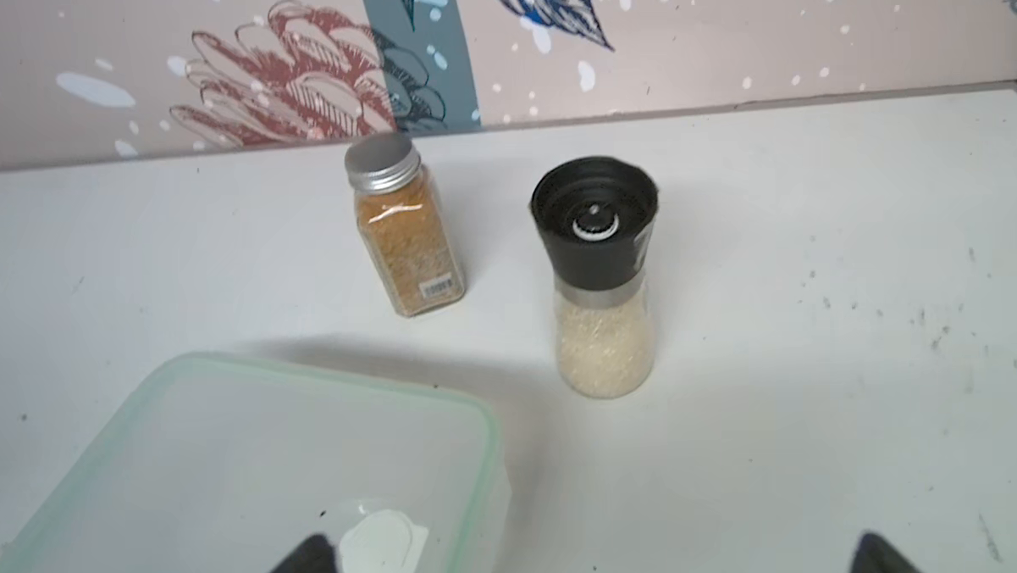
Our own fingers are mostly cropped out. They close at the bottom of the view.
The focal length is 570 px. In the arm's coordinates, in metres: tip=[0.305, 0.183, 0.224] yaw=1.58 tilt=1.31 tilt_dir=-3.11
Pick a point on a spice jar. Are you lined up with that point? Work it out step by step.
Spice jar: pixel (396, 197)
Where the gripper would land if lowered straight down: below the picture
Gap right in the picture ≈ -0.130 m
Gap up in the picture ≈ 0.246 m
Picture right, in the arm's axes = (cos(yaw), sin(yaw)) = (cos(1.58), sin(1.58)) = (-0.009, 1.000)
Picture up, in the arm's axes = (-sin(yaw), cos(yaw)) = (-1.000, -0.009)
Move = gap right * picture right + gap up * picture up = -0.130 * (-0.009, 1.000) + 0.246 * (-1.000, -0.009) = (-0.245, -0.132) m
Target = tip + move = (0.305, 0.183) + (-0.245, -0.132) = (0.060, 0.051) m
Length of the move = sqrt((-0.245)^2 + (-0.132)^2) = 0.278 m
Lined up (within 0.02 m)? 0.278 >= 0.02, so no
